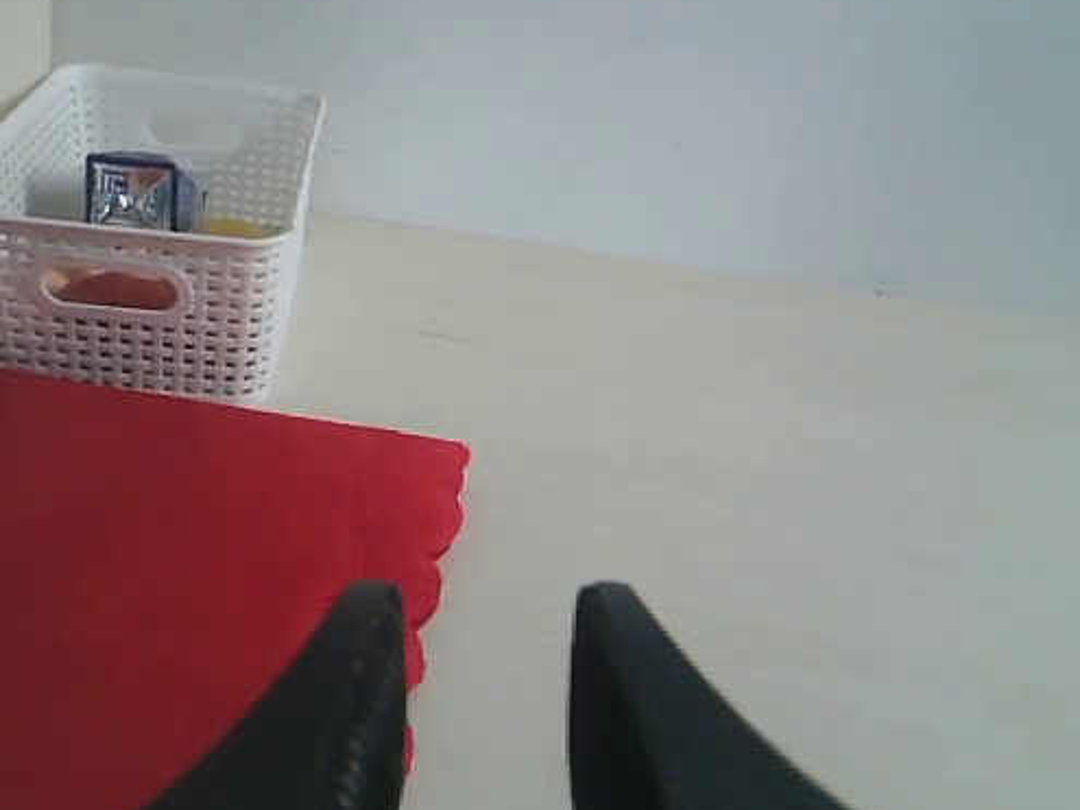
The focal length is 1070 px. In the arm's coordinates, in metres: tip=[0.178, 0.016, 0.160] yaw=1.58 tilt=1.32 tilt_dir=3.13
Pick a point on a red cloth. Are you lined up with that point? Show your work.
Red cloth: pixel (55, 579)
Spot straight below the gripper: below the picture
Error right in the picture ≈ -0.127 m
Error up in the picture ≈ 0.185 m
Picture right, in the arm's axes = (cos(yaw), sin(yaw)) = (cos(1.58), sin(1.58)) = (-0.009, 1.000)
Picture up, in the arm's axes = (-sin(yaw), cos(yaw)) = (-1.000, -0.009)
Move = error right × picture right + error up × picture up = -0.127 × (-0.009, 1.000) + 0.185 × (-1.000, -0.009) = (-0.184, -0.129) m
New position = tip + move = (0.178, 0.016) + (-0.184, -0.129) = (-0.006, -0.113) m
Length of the move = √((-0.184)² + (-0.129)²) = 0.225 m
Lined up (within 0.02 m)? 0.225 ≥ 0.02, so no
